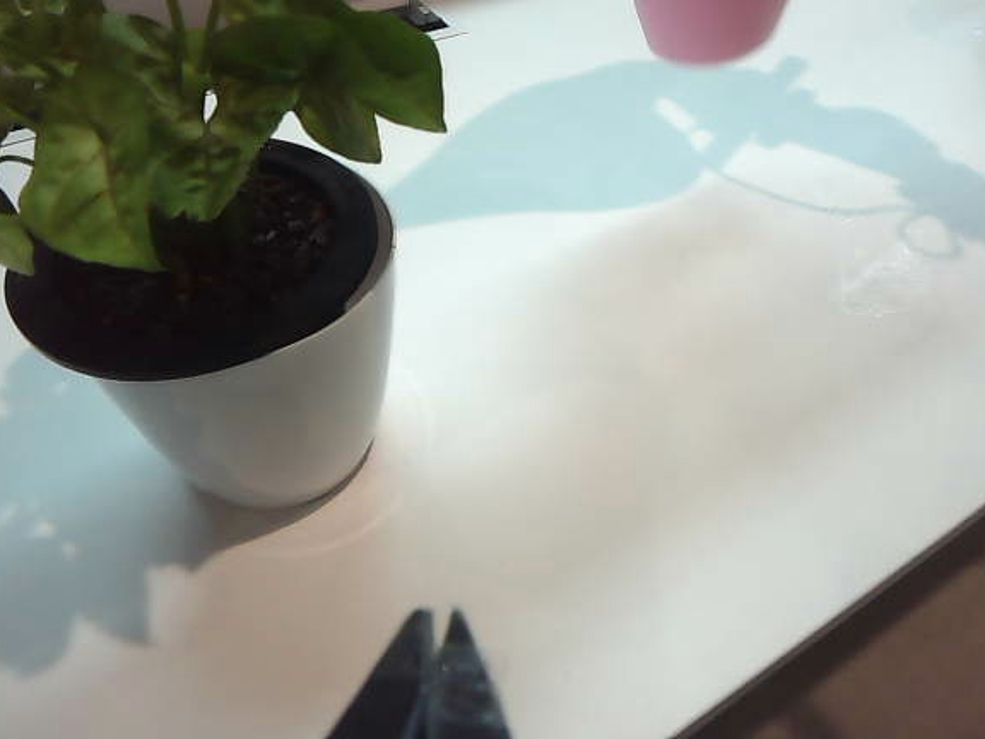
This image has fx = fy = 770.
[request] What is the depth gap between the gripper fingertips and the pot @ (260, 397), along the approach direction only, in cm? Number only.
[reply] 16.4
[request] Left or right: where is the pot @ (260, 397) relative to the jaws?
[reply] left
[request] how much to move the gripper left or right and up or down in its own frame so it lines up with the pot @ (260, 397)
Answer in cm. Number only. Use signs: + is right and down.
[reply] -8.2, 7.5
